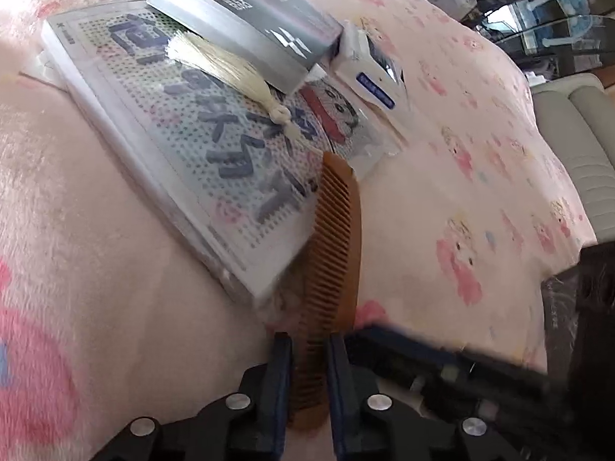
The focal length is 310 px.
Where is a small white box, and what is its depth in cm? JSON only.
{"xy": [372, 69], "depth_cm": 23.3}
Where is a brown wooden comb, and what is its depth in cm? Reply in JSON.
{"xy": [332, 257], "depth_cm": 13.0}
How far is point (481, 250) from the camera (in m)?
0.29
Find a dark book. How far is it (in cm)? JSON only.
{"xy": [251, 18], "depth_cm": 12.4}
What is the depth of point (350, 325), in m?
0.13
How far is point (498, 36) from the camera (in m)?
1.32
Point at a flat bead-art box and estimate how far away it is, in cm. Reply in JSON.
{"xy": [186, 146], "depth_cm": 10.5}
